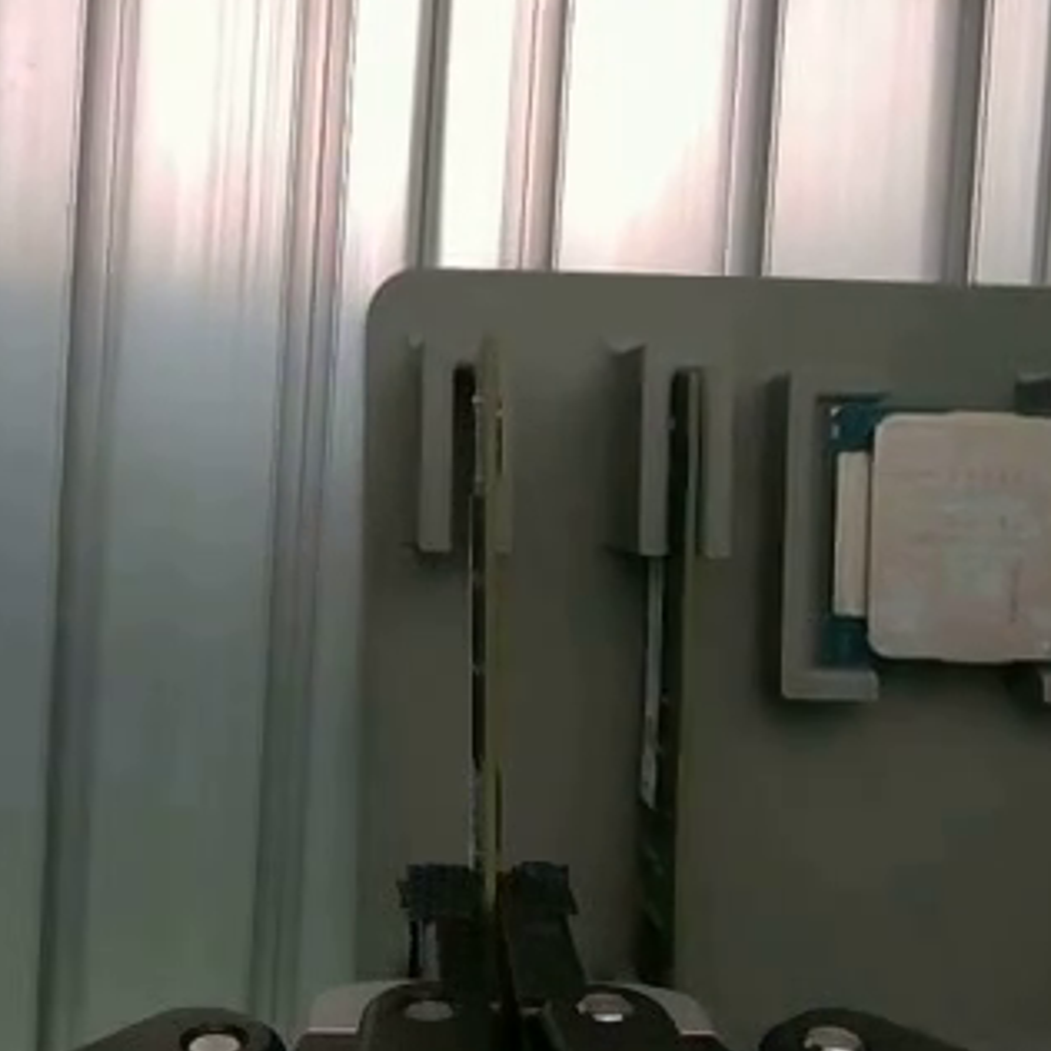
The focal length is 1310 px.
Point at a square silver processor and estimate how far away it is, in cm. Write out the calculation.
Location: (976, 520)
Endpoints: (967, 660), (976, 414)
Span in the image = √((976 − 967)² + (660 − 414)²) = 246 px
True span ≈ 4.3 cm
Depth = focal length × true span ÷ span in the image = 1310 × 4.3 ÷ 246 = 22.9 cm
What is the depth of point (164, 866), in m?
0.244
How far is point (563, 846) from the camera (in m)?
0.238
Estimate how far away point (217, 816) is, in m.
0.244
